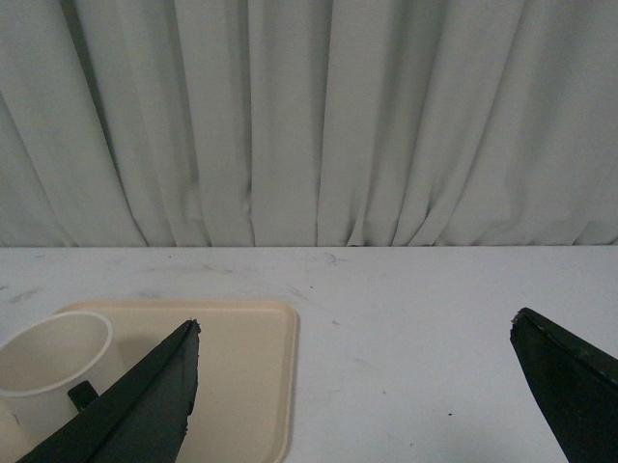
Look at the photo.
(1) For alignment with the mug, how should the TCP move across and up or down in its own frame, in mm? A rough figure will do.
Solution: 249 millimeters left and 220 millimeters down should do it.
(2) If the hand keeps moving straight where it points, how far until the fingertips are level with the mug, in mm? A rough figure will do.
Solution: 197 millimeters ahead.
